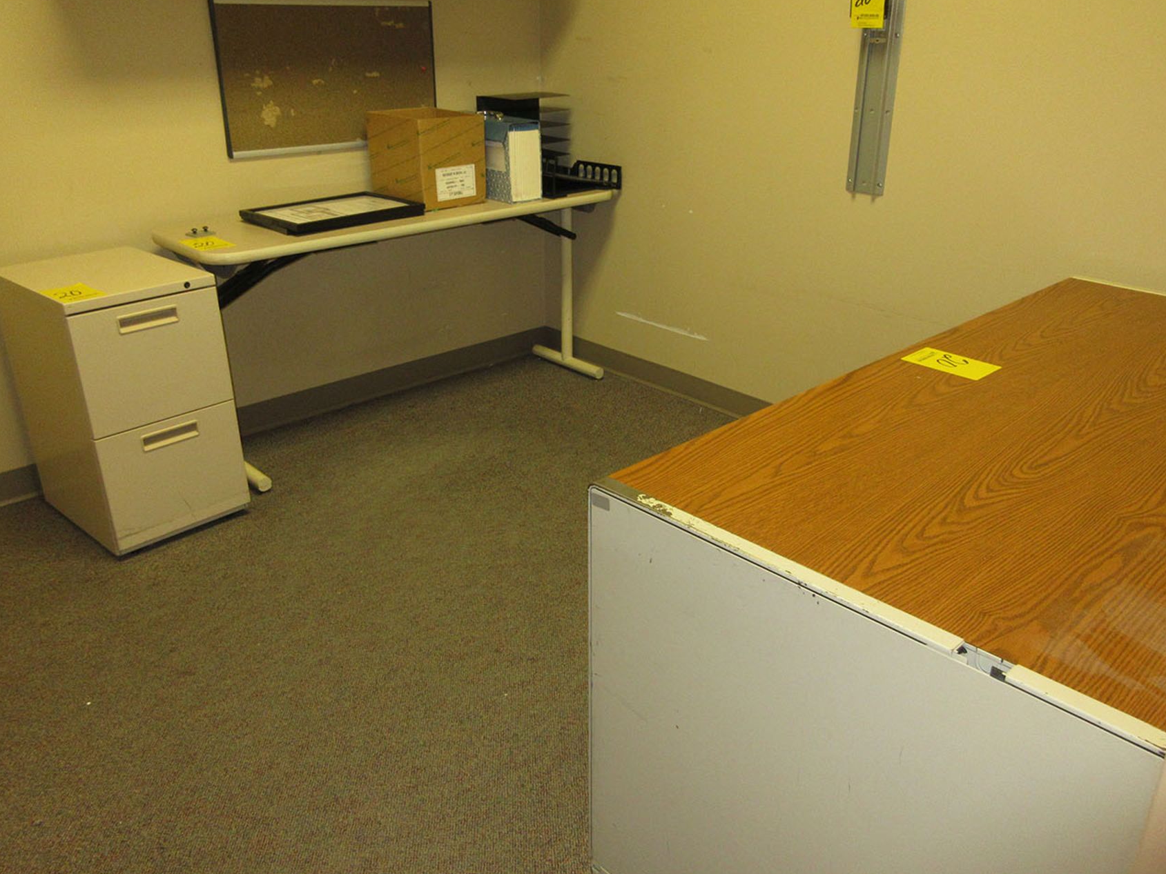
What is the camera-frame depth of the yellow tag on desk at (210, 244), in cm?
257.6
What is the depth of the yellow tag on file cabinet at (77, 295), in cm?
228.3
